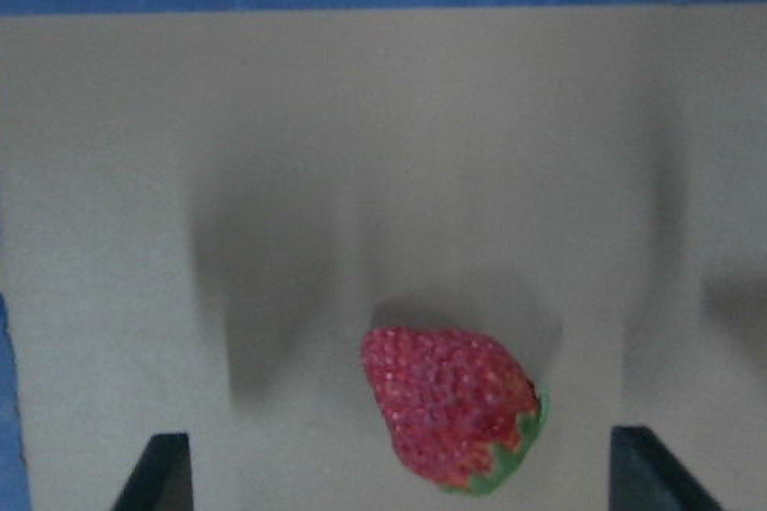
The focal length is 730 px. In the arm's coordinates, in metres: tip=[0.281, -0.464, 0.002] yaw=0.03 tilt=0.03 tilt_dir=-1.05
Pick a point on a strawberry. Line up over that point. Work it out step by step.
Strawberry: at (461, 409)
Where the gripper would land: (394, 437)
Offset right in the picture ~ 0.012 m
Offset up in the picture ~ 0.018 m
Picture right, in the arm's axes = (cos(yaw), sin(yaw)) = (cos(0.03), sin(0.03)) = (1.000, 0.030)
Picture up, in the arm's axes = (-sin(yaw), cos(yaw)) = (-0.030, 1.000)
Move = offset right * picture right + offset up * picture up = 0.012 * (1.000, 0.030) + 0.018 * (-0.030, 1.000) = (0.011, 0.018) m
Goal = tip + move = (0.281, -0.464) + (0.011, 0.018) = (0.292, -0.446) m
Length of the move = sqrt(0.011**2 + 0.018**2) = 0.021 m
Lined up before the move (within 0.02 m)? 0.021 >= 0.02, so no
